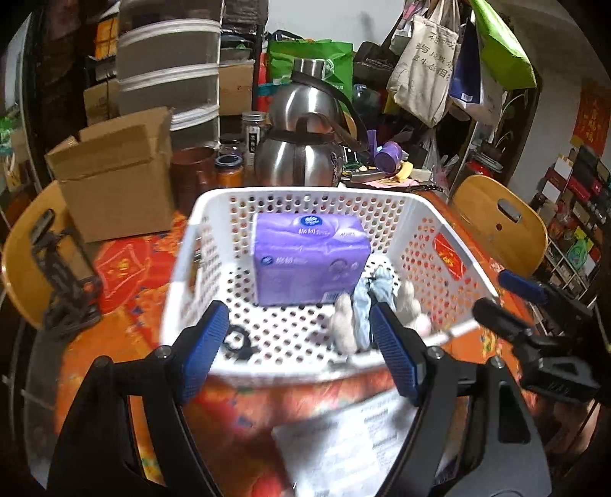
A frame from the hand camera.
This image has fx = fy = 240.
What's the z-distance of the purple tissue pack at <309, 259> from the camera? Round it.
Close to 23 cm.
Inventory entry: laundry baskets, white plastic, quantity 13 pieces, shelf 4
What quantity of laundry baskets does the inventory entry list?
13 pieces
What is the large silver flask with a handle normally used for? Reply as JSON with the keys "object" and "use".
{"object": "silver flask", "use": "keeping drinks or water hot or cold and pouring them"}
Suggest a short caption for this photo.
Gripper over a basket on a cluttered table
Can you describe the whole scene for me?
A gripper with blue-padded fingers reaches over a table with a red and orange patterned covering, where a white plastic container holds a purple package and a few soft items. Behind it are a metal flask, jars and a cardboard box. The room is cluttered, with stacked drawers and bags hanging at the back.
